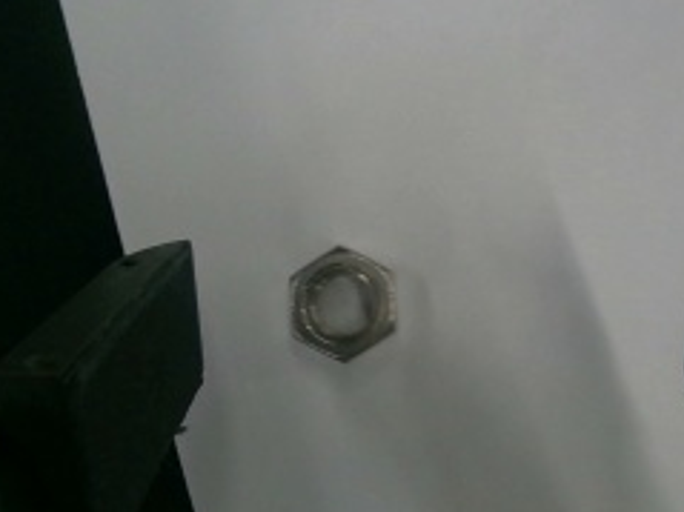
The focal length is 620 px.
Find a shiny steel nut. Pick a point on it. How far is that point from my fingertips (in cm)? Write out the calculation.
Where the fingertips would meet: pixel (434, 284), depth: about 11.2 cm
Shiny steel nut: pixel (347, 270), depth: about 12.3 cm
Ahead = object depth - fingertip depth = 12.3 - 11.2 = 1.1 cm
Right of the fingertips: about -1.6 cm
Down from the fingertips: about -0.2 cm
Total distance = sqrt(ahead^2 + right^2 + down^2) = sqrt(1.1^2 + (-1.6)^2 + (-0.2)^2) = 2.0 cm
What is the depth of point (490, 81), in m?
0.137
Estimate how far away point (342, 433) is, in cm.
13.2
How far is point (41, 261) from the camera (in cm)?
23.4
